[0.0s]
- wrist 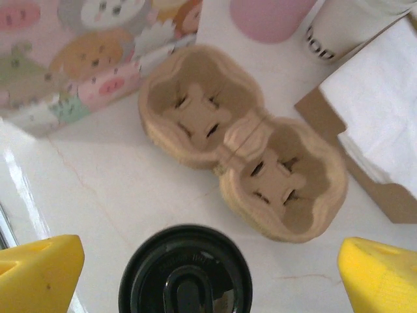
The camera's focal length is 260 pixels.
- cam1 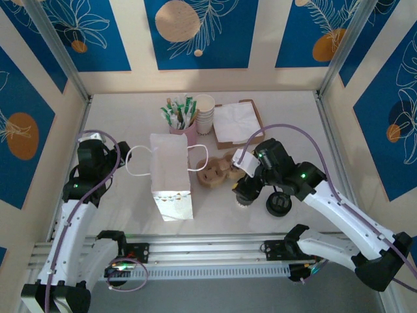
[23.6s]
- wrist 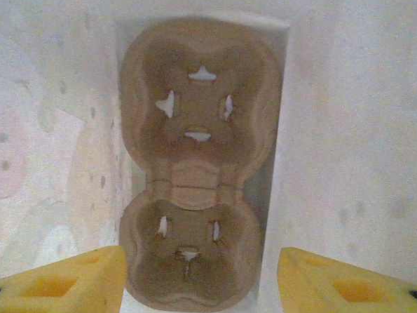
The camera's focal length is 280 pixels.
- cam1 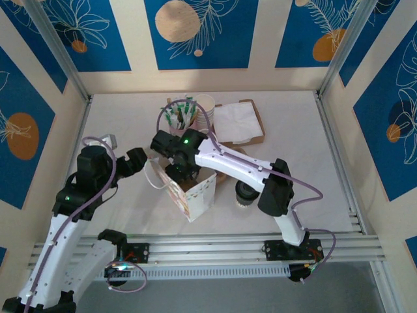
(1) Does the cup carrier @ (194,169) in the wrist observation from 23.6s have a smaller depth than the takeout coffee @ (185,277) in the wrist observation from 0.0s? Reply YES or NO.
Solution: NO
